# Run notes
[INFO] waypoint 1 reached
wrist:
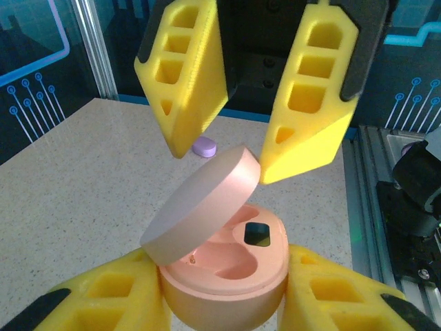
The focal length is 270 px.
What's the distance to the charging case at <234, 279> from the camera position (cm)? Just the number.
6.9
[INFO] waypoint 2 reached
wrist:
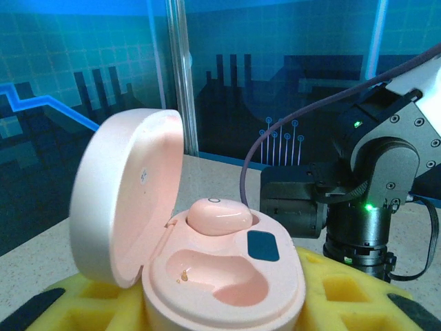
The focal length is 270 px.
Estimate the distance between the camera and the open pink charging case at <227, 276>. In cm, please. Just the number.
7.1
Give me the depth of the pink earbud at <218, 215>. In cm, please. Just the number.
8.7
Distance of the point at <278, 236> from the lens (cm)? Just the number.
8.4
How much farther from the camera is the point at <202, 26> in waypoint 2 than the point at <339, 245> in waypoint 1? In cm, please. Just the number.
30.8
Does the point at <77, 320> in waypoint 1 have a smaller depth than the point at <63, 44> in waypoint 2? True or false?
true
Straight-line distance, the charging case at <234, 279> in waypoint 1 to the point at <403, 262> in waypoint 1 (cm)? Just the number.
42.6
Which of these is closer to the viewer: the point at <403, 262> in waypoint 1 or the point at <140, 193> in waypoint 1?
point at <403, 262> in waypoint 1
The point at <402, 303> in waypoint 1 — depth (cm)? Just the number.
5.8
